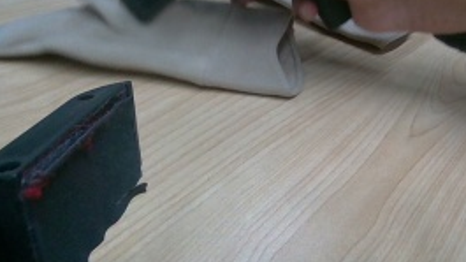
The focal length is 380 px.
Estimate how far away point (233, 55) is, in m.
0.259
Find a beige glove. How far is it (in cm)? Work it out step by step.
Position in the image: (211, 44)
Endpoints: (30, 16), (297, 51)
Apparent size = √((297 - 30)² + (51 - 16)²) = 269 px
Physical size ≈ 20.2 cm
Distance from the camera = focal length × physical size / apparent size = 380 × 20.2 / 269 = 28.5 cm
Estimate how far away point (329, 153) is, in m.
0.200
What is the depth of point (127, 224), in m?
0.158
